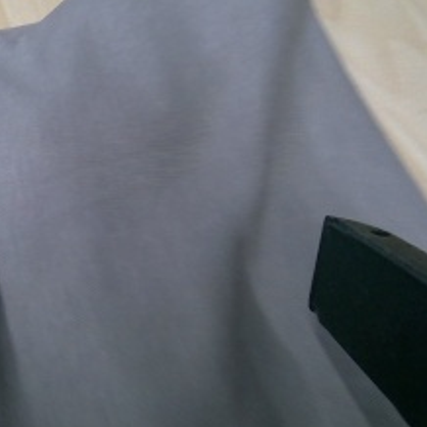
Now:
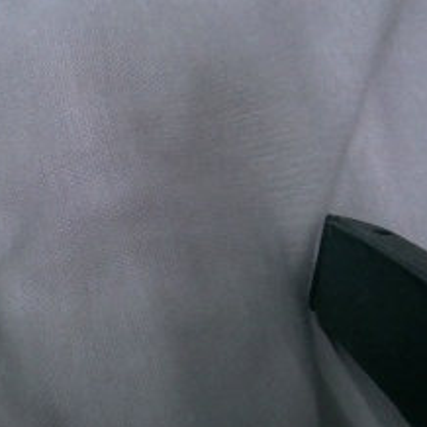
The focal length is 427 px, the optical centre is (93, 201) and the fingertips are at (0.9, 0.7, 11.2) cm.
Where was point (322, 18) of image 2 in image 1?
[219, 81]
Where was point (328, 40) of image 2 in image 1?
[226, 95]
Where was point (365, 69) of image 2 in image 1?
[262, 111]
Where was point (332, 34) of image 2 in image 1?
[228, 90]
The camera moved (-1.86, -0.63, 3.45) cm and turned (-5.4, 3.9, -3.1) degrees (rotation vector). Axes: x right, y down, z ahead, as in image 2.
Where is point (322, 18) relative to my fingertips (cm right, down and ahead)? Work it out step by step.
Same point in image 1: (219, 81)
Lens distortion: small
Without the rotation = (219, 81) rotated by (5.4, -3.9, 3.1) degrees = (199, 45)
Shift in x = 199 - 322 = -123 px
Pixels from centre = 199 - 93 = 106 px
Depth = (focal length * move right - pixels from centre * move ahead) / shift = (427 * (-1.86) - 106 * 3.45) / (-123) = (-794.22 - 365.7) / (-123) = -1159.92 / (-123) = 9.4 cm
Right of the camera = (x - centre x) * depth / focal length = (322 - 93) * 9.4 / 427 = 5.0 cm
Down from the camera = (y - centre y) * depth / focal length = (18 - 201) * 9.4 / 427 = -4.0 cm
Offset = (right, down, depth) - fingertips = (5.0, -4.0, 9.4) - (0.9, 0.7, 11.2) = (4.1, -4.7, -1.8) cm
Between the fingers? no
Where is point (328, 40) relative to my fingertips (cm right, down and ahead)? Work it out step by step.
Same point in image 1: (226, 95)
Lens distortion: small
Without the rotation = (226, 95) rotated by (5.4, -3.9, 3.1) degrees = (205, 60)
Shift in x = 205 - 328 = -123 px
Pixels from centre = 205 - 93 = 112 px
Depth = (focal length * move right - pixels from centre * move ahead) / shift = (427 * (-1.86) - 112 * 3.45) / (-123) = (-794.22 - 386.4) / (-123) = -1180.62 / (-123) = 9.6 cm
Right of the camera = (x - centre x) * depth / focal length = (328 - 93) * 9.6 / 427 = 5.3 cm
Down from the camera = (y - centre y) * depth / focal length = (40 - 201) * 9.6 / 427 = -3.6 cm
Offset = (right, down, depth) - fingertips = (5.3, -3.6, 9.6) - (0.9, 0.7, 11.2) = (4.4, -4.3, -1.6) cm
Between the fingers? no
